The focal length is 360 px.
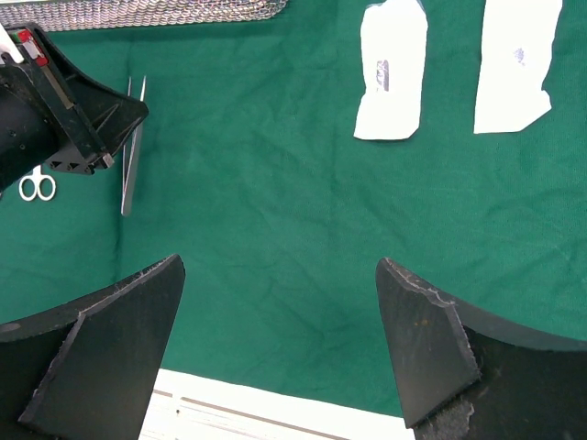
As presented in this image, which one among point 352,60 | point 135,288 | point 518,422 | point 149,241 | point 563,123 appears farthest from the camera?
point 149,241

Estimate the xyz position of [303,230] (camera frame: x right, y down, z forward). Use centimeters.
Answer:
(0.8, 0.5, 32.5)

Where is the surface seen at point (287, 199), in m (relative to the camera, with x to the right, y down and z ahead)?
(-0.006, -0.024, 0.328)

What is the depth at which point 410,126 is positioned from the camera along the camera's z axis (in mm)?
293

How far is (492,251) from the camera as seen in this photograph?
28.1 centimetres

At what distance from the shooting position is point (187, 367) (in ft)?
1.181

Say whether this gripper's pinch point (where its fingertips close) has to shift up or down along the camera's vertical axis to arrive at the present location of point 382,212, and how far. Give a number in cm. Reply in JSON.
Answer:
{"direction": "up", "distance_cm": 2.8}

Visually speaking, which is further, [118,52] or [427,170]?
[118,52]

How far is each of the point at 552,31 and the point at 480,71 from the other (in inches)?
2.09

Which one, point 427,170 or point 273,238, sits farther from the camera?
point 273,238

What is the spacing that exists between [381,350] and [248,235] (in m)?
0.157

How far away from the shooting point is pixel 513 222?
0.907ft

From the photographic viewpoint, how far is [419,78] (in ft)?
0.954

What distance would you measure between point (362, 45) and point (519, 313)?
9.95 inches

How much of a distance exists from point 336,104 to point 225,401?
0.300m

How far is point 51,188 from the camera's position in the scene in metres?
0.405

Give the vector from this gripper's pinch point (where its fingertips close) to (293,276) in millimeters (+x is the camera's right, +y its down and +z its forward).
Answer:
(6, 30, 178)

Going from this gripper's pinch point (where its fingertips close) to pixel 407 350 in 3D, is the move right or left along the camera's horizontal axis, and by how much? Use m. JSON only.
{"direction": "right", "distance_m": 0.041}

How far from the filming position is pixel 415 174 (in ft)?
0.972

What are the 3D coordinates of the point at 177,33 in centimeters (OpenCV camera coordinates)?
(-11.7, -19.2, 35.6)

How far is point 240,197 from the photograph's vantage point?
341mm

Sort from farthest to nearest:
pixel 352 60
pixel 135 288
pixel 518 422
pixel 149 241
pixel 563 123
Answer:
pixel 149 241, pixel 352 60, pixel 563 123, pixel 135 288, pixel 518 422

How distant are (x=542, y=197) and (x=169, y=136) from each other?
335 mm

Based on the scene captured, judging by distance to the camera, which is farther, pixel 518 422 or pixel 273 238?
pixel 273 238

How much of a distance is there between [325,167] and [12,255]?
1.271 feet

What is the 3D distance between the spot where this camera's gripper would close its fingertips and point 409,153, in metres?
0.195

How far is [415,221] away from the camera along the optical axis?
0.297 m
